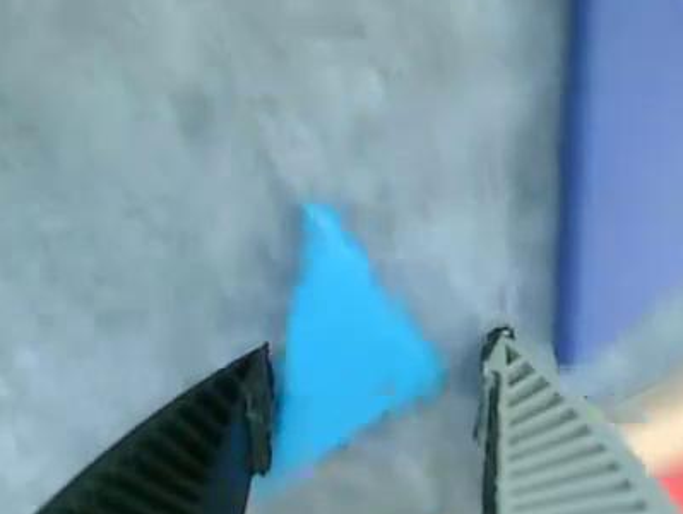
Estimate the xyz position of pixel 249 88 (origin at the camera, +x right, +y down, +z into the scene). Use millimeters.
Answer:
(-14, -25, 115)

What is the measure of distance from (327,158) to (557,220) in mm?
37

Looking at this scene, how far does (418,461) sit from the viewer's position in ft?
0.442

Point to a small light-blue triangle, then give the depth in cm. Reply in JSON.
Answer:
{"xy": [341, 346], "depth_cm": 12.5}

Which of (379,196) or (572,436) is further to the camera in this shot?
(379,196)

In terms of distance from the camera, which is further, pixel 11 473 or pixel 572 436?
pixel 11 473

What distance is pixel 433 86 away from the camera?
0.375 feet

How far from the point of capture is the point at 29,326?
12.7 cm

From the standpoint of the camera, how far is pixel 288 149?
117mm

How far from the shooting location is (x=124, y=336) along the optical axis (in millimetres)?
127

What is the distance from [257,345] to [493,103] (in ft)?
0.175

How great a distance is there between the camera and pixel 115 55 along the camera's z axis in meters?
0.113

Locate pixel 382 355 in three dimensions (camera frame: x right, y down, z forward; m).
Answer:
(0.007, 0.016, 0.126)

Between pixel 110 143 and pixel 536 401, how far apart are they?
73 millimetres

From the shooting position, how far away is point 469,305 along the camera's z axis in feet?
0.410

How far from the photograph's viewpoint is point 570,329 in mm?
123

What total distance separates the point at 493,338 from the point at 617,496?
0.120 ft

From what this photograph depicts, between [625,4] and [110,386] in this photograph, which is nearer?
[625,4]

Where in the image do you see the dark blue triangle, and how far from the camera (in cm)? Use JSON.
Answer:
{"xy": [673, 156], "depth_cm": 11.4}
